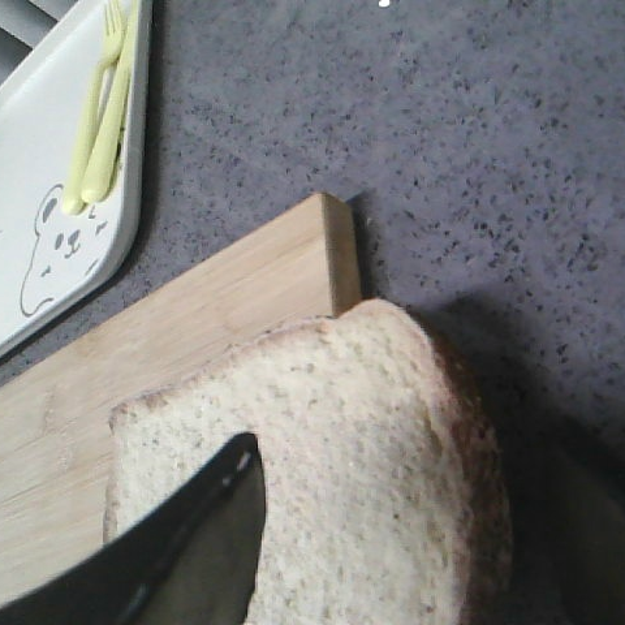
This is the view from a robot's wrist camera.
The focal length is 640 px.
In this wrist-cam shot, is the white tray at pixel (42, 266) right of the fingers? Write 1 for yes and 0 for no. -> 0
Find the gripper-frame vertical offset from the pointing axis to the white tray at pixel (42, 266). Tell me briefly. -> Move 1.9 inches down.
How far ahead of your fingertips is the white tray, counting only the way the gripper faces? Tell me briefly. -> 10.6 inches more.
